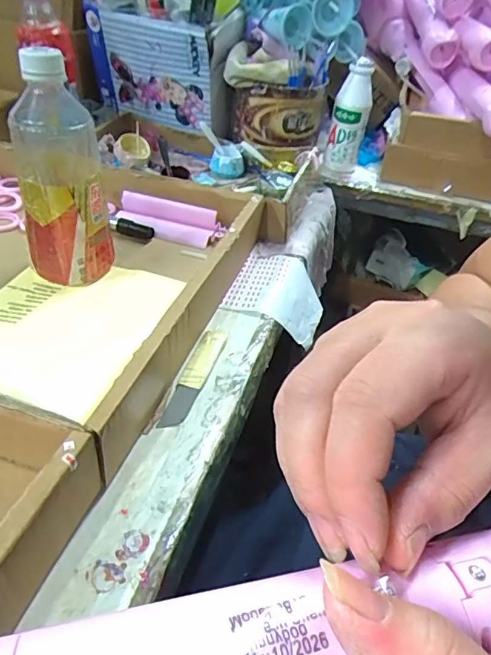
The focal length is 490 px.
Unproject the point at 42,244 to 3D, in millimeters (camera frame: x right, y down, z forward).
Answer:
(-177, -72, 423)

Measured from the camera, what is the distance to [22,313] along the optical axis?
402 mm

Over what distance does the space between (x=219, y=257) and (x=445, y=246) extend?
29.73 inches

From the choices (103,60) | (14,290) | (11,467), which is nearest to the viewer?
(11,467)

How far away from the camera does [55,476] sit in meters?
0.241

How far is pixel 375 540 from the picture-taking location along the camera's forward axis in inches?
5.01

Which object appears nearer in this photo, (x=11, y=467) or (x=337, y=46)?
(x=11, y=467)

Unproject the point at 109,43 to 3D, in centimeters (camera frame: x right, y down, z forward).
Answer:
(-18.0, -37.7, 65.1)

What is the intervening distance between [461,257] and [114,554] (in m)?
0.960

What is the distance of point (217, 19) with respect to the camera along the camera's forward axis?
24.25 inches

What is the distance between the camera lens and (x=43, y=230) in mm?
413

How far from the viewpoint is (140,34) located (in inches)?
24.51

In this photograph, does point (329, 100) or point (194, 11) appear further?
point (329, 100)

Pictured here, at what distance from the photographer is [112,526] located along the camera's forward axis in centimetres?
28.4

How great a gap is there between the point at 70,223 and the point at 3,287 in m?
0.094

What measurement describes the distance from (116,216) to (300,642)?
489mm

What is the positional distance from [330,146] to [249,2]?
230 mm

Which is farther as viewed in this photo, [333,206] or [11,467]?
[333,206]

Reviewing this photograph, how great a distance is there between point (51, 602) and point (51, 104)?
343 mm

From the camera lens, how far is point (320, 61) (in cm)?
65.0

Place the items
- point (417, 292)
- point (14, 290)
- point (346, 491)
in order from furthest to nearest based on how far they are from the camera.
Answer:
point (417, 292) > point (14, 290) > point (346, 491)

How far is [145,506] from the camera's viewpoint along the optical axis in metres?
0.295

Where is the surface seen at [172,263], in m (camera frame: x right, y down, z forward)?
(-0.074, -0.066, 0.496)
